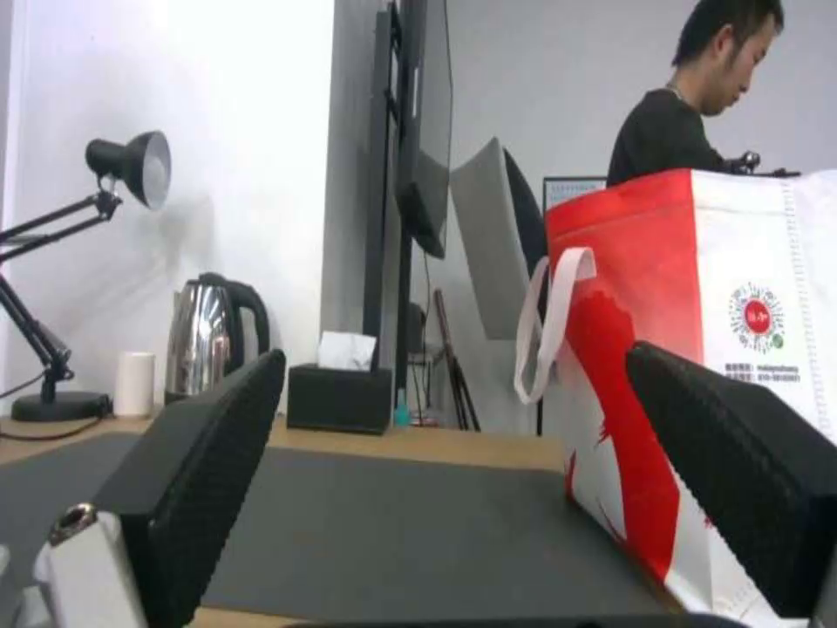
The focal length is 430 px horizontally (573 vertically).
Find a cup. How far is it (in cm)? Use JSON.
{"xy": [135, 369], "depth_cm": 83.2}
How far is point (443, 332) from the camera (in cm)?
296.1
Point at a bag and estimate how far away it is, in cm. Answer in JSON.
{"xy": [711, 267], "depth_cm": 34.4}
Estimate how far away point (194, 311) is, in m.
0.868
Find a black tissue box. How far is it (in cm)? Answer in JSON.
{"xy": [330, 399], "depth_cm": 86.3}
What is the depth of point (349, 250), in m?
1.142
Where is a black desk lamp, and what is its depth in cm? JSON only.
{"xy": [140, 162], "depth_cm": 80.2}
